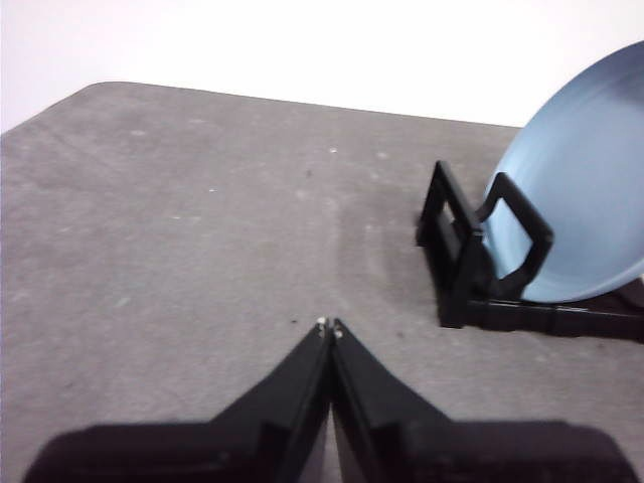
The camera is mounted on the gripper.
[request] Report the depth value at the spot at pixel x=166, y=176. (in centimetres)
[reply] ~45.8 centimetres
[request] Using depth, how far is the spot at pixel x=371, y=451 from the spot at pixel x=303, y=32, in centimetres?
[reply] ~71.3 centimetres
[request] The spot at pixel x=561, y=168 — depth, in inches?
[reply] ~14.8 inches
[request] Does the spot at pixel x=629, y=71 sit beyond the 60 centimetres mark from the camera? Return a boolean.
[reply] false
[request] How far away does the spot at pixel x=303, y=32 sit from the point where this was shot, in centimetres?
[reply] ~69.3 centimetres
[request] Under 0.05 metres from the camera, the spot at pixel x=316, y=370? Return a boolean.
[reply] false
